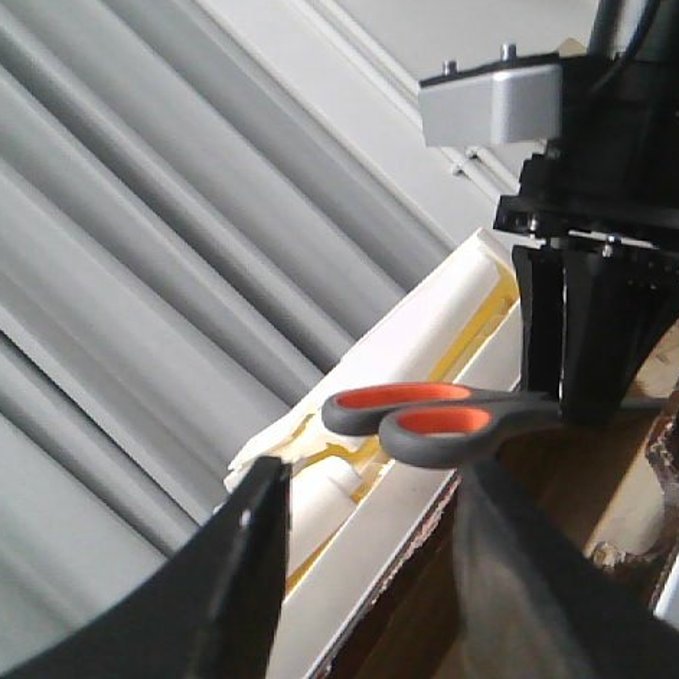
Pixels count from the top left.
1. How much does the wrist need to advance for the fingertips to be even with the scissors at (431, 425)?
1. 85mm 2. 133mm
2
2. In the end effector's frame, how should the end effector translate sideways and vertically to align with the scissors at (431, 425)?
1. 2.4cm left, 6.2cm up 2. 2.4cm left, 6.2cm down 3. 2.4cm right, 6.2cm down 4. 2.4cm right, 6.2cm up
3
